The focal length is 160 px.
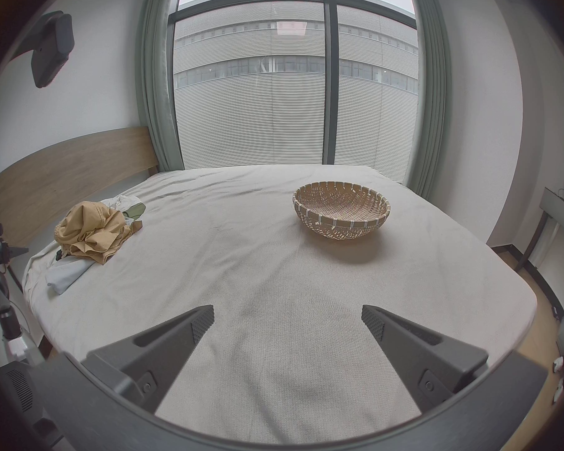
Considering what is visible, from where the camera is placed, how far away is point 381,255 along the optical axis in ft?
1.102

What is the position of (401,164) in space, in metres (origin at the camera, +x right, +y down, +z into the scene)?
(1.179, -0.602, 1.302)

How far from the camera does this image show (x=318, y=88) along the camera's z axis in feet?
3.663

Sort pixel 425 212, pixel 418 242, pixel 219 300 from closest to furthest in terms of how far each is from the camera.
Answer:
pixel 219 300 → pixel 418 242 → pixel 425 212

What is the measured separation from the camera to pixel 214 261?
346 millimetres

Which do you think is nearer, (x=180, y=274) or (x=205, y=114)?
(x=180, y=274)

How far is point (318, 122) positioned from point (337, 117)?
0.195 metres

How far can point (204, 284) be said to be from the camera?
290mm

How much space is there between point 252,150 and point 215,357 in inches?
59.52

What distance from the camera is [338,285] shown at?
0.275 m

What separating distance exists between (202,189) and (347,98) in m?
1.320

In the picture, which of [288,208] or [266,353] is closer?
[266,353]

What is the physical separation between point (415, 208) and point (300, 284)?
2.043 feet

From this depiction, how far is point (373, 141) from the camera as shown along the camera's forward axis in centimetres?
122.9

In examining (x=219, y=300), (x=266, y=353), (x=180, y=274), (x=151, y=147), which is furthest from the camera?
(x=151, y=147)

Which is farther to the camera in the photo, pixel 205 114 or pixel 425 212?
pixel 205 114

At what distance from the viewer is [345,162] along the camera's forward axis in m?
1.355

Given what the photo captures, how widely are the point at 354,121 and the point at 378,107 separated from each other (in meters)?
0.271

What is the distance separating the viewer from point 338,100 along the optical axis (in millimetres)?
1085

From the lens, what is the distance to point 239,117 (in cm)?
125.0

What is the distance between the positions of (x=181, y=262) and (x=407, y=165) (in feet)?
5.937

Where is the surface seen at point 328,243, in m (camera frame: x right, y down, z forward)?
(0.111, 0.044, 0.380)

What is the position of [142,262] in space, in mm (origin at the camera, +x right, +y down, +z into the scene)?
(-366, 96, 339)
